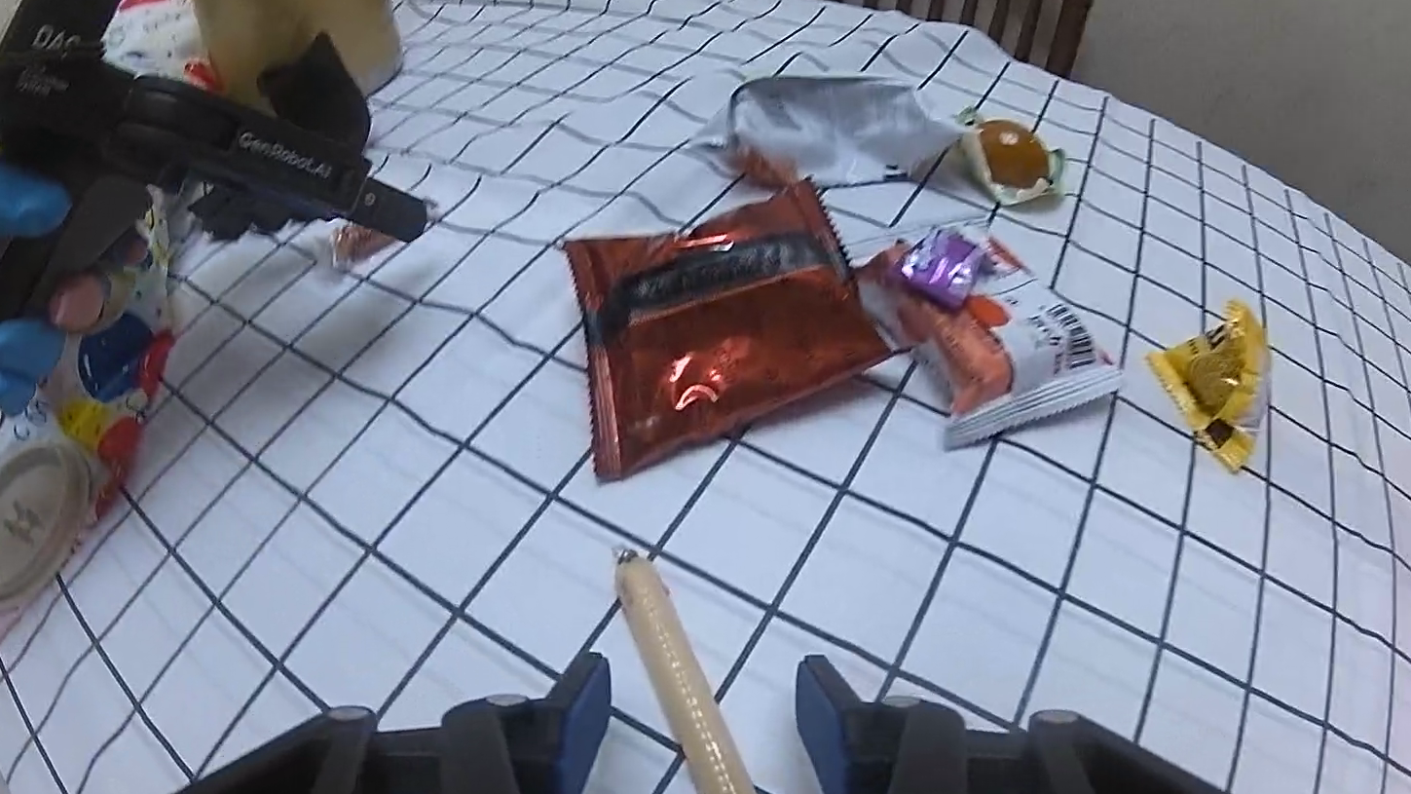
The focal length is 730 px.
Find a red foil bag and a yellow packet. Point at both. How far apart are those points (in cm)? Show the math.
Red foil bag: pixel (720, 322), depth ≈ 22.0 cm
Yellow packet: pixel (1217, 375), depth ≈ 22.5 cm
Offset in the image plane ≈ 19.1 cm
Depth offset = 22.5 − 22.0 = 0.5 cm
Straight-line distance = √(offset in the image plane² + depth offset²) = √(19.1² + 0.5²) = 19.1 cm
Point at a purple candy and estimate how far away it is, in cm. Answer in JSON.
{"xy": [942, 266], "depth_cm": 23.2}
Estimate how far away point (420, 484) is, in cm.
22.5
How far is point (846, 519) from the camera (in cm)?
21.8
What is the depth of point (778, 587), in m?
0.205
